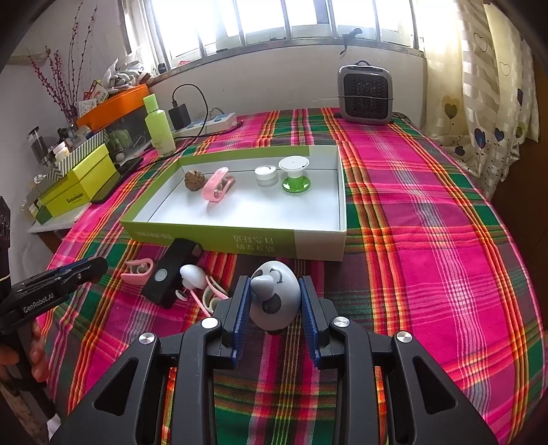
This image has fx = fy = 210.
Give me the direct distance from the green spool @ (295, 173) to the point at (107, 158). Report lengths in mm. Return JSON.
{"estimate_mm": 543}
Give me the direct distance from the grey-white egg-shaped toy @ (273, 294) to the pink clip @ (218, 185). Report lengths in mm. Return JSON.
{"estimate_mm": 169}
Give me the direct distance from the green-walled tray @ (240, 240) to the black box @ (168, 277). Report lengths in mm. Return JSON.
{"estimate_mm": 69}
Give me the direct distance from the small jar @ (266, 175) to the point at (390, 116). Report lengths in mm. Return JSON.
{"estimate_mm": 329}
Give me the direct distance from the point at (328, 158) to the point at (210, 200). Report lengths in mm. Return JSON.
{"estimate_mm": 156}
Give me the direct distance from the point at (356, 114) to the point at (135, 126). Report lengths in mm. Return JSON.
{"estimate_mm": 667}
Along the viewing direction, how far away is the green-walled tray @ (240, 240) (mm)? Return JSON.
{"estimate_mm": 169}
